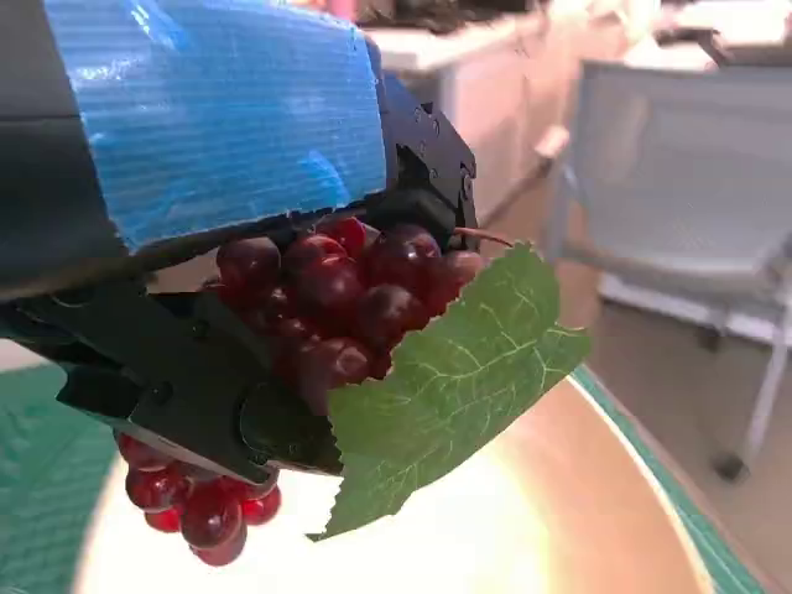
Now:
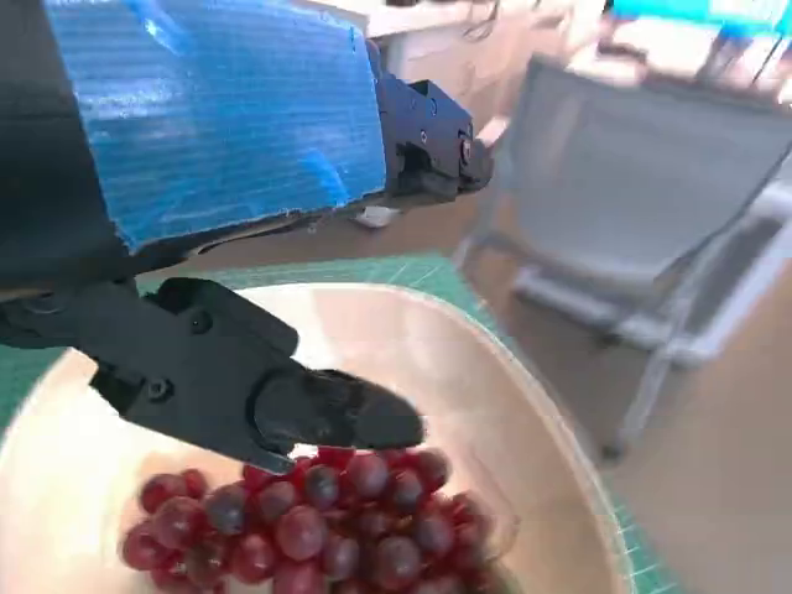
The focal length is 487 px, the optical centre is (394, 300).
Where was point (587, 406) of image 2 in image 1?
[696, 417]
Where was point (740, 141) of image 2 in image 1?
out of view
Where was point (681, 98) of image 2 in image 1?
[760, 74]
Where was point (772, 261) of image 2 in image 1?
out of view
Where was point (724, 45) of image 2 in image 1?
out of view
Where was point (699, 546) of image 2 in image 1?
out of view
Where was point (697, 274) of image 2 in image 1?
out of view
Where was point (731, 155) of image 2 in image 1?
out of view
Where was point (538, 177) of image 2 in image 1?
[609, 181]
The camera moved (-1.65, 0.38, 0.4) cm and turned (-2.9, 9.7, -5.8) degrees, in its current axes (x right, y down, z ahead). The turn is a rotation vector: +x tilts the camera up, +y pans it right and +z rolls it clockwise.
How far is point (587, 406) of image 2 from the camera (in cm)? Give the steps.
Same point in image 1: (696, 417)
Lens distortion: small
Without the rotation = (696, 417) rotated by (2.9, -9.7, 5.8) degrees = (579, 406)
Disparity in x = 579 − 587 = -8 px, too small to triangulate
Depth ≈ 135.8 cm
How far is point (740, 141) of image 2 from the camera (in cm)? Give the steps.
Same point in image 1: out of view, so can't triangulate
Depth ≈ 82.0 cm
